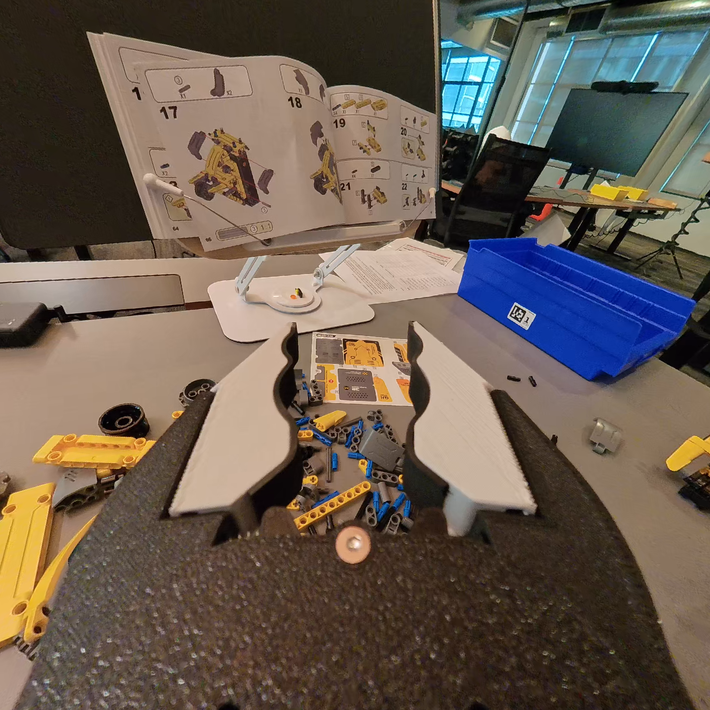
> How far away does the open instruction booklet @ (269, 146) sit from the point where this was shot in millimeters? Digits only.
248
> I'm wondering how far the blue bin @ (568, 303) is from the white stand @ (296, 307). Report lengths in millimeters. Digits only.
387
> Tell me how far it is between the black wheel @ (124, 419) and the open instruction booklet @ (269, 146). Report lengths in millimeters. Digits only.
260
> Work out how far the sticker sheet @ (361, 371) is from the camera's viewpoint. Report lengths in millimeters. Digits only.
367
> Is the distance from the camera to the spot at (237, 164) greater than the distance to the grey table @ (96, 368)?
nope
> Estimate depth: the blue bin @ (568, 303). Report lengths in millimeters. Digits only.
415
